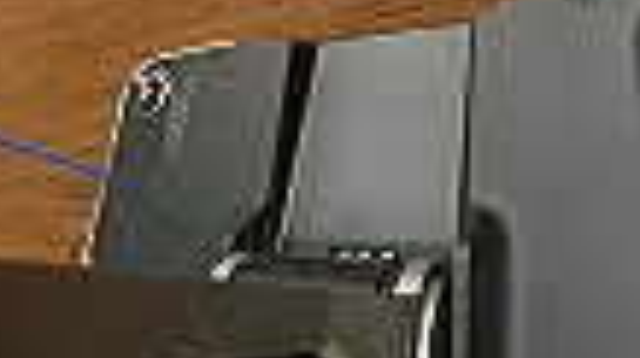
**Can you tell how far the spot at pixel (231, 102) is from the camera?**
0.558 metres, roughly.

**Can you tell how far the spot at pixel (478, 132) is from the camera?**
0.430 metres, roughly.

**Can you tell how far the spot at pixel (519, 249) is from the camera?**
0.393 metres, roughly.

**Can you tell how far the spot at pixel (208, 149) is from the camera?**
0.556 metres, roughly.

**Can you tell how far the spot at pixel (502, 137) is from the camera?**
0.420 metres, roughly.

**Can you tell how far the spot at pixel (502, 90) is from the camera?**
0.432 metres, roughly.

